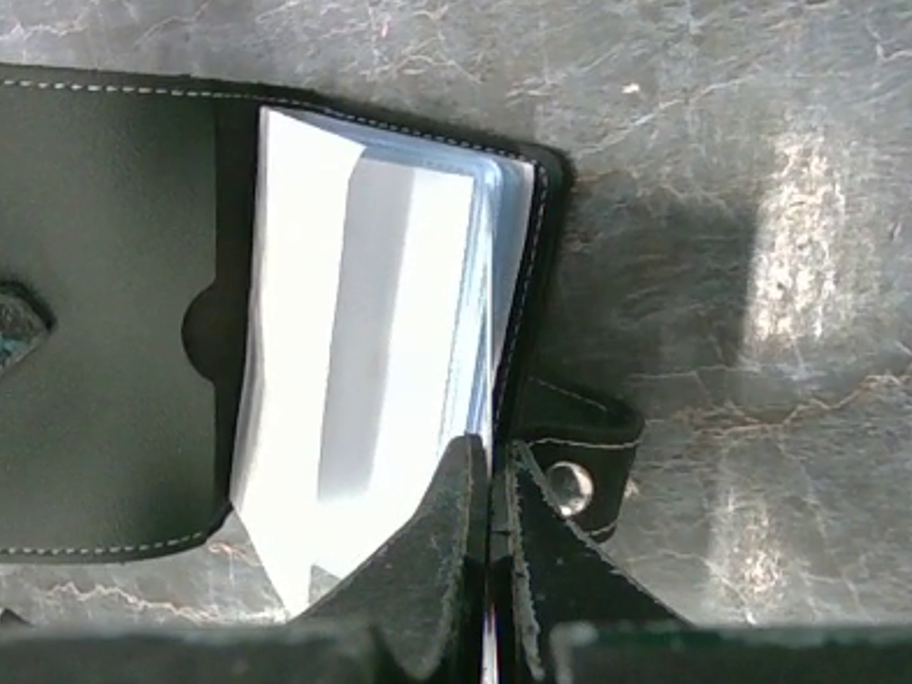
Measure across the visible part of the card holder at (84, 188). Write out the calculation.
Physical size ≈ 9.9 cm
Edge pixels: (227, 82), (227, 508)
Size in the image = 508 − 82 = 426 px
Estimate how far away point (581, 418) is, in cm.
17.3
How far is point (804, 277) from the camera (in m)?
0.148
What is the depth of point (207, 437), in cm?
20.6
